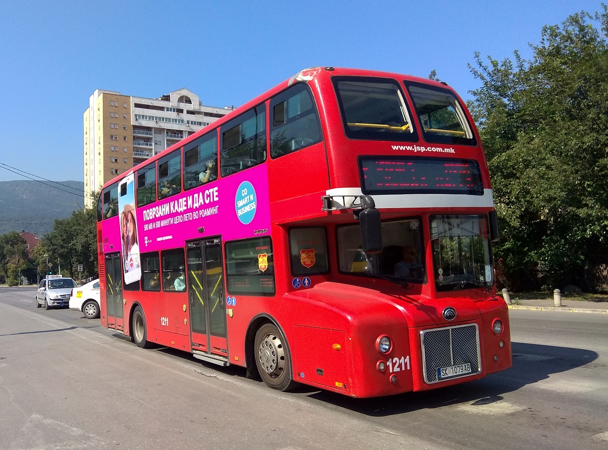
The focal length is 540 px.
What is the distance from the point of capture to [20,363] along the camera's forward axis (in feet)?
36.2

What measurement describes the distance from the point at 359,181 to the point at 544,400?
11.4 ft

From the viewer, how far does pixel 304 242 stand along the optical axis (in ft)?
24.2

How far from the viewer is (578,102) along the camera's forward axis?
680 inches

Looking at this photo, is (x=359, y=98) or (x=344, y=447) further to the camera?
(x=359, y=98)

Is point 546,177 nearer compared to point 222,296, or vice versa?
point 222,296

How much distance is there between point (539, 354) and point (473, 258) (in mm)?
3837

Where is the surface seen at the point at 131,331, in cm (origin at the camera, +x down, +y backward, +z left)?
(270, -1361, 436)

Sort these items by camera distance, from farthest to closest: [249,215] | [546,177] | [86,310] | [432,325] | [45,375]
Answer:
1. [86,310]
2. [546,177]
3. [45,375]
4. [249,215]
5. [432,325]

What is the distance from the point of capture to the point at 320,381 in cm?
645

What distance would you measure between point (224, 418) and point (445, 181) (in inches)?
153

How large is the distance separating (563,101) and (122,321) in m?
15.3

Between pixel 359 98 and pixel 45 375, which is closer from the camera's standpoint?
pixel 359 98

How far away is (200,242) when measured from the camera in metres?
9.68

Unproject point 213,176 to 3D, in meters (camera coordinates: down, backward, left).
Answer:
(-0.83, -9.20, 1.55)

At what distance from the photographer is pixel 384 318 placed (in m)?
6.00

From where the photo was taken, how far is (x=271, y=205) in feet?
24.5

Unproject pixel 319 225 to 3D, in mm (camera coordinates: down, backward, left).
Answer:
(8, -7410, -210)

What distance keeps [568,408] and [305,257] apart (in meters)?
3.62

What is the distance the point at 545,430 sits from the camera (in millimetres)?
5324

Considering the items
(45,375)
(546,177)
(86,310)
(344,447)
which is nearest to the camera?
(344,447)

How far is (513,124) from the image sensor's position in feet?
76.6

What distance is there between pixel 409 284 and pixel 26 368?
799 cm
